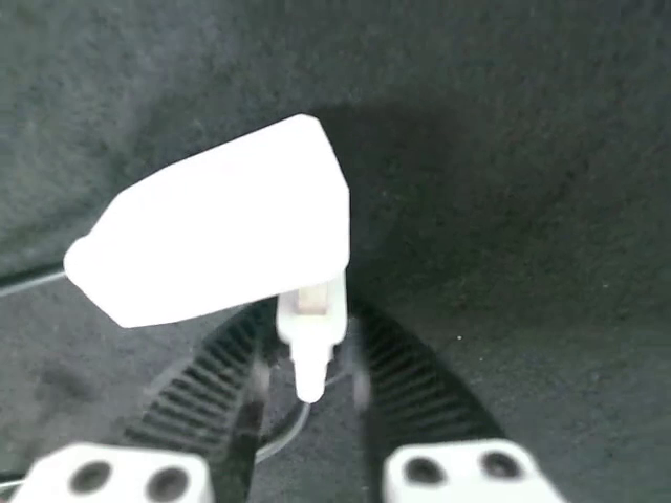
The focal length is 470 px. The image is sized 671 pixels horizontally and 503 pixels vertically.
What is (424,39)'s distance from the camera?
0.09 metres

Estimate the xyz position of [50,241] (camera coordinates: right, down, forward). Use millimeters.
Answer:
(-70, -2, 113)

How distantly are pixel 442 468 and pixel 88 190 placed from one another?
9.2 cm

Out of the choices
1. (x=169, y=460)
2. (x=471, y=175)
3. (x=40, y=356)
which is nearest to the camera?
(x=169, y=460)

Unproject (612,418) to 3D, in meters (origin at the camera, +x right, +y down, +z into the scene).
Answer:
(0.078, 0.049, 0.139)

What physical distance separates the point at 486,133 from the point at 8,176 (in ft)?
0.34

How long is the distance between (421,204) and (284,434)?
0.09 m

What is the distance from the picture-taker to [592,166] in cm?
9.7

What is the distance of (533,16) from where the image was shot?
0.08 m

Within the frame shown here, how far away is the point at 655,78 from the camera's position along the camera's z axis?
0.09 meters

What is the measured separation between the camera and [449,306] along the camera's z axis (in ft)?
0.39

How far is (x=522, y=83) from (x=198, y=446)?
8.7 centimetres

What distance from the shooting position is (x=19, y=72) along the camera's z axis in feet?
0.30

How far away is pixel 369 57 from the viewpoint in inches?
3.42

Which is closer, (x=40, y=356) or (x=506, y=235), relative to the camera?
(x=506, y=235)

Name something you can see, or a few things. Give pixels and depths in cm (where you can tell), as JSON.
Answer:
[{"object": "larger white block", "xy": [211, 241]}, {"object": "white plug", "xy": [309, 335], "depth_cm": 10.6}]

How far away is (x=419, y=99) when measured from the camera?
0.09 m

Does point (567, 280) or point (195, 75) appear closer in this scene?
point (195, 75)
